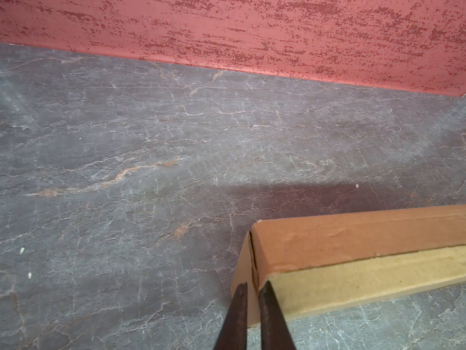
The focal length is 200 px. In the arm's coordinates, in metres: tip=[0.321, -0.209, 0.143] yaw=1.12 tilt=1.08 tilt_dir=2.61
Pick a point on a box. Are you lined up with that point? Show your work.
Box: at (334, 261)
Spot straight below the gripper: (230, 314)
Gap right in the picture ≈ 0.035 m
Gap up in the picture ≈ 0.012 m
Picture right, in the arm's axes = (cos(yaw), sin(yaw)) = (cos(1.12), sin(1.12)) = (0.436, 0.900)
Picture up, in the arm's axes = (-sin(yaw), cos(yaw)) = (-0.900, 0.436)
Move = gap right * picture right + gap up * picture up = 0.035 * (0.436, 0.900) + 0.012 * (-0.900, 0.436) = (0.004, 0.037) m
Goal = tip + move = (0.321, -0.209) + (0.004, 0.037) = (0.325, -0.172) m
Distance to move = sqrt(0.004^2 + 0.037^2) = 0.037 m
Lined up (within 0.02 m)? 0.037 >= 0.02, so no
